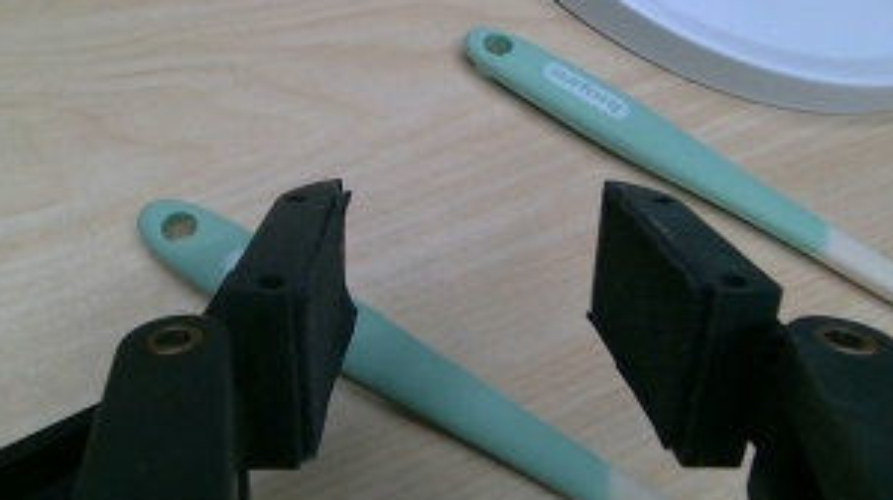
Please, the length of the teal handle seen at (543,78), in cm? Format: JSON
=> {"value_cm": 10.6}
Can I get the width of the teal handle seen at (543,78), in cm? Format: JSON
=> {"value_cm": 1.4}
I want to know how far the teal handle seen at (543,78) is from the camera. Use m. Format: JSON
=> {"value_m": 0.167}
